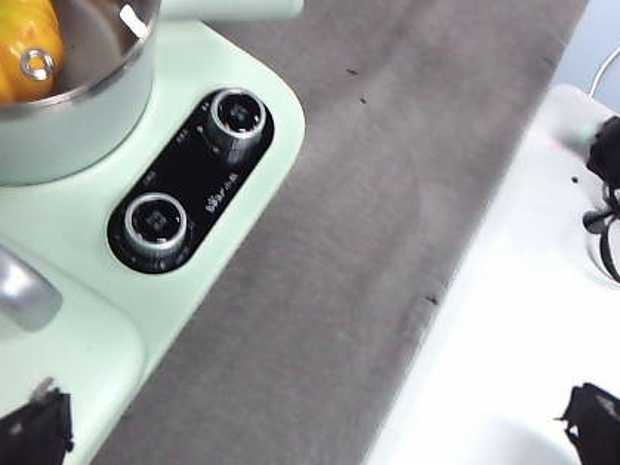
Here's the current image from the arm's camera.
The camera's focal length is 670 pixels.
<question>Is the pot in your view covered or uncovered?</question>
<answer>The pot is uncovered, so its inside can be seen.</answer>
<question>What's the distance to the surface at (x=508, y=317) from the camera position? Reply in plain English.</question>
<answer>Depth: 489 mm.</answer>
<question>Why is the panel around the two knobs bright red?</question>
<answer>The panel around the two knobs is black, not bright red.</answer>
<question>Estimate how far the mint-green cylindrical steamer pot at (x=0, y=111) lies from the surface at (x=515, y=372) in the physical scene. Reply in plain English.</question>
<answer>About 367 mm.</answer>
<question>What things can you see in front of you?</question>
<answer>A mint-green cooking appliance, a pot with something yellow-orange inside, two control knobs, a grey surface, a white surface and some black objects</answer>
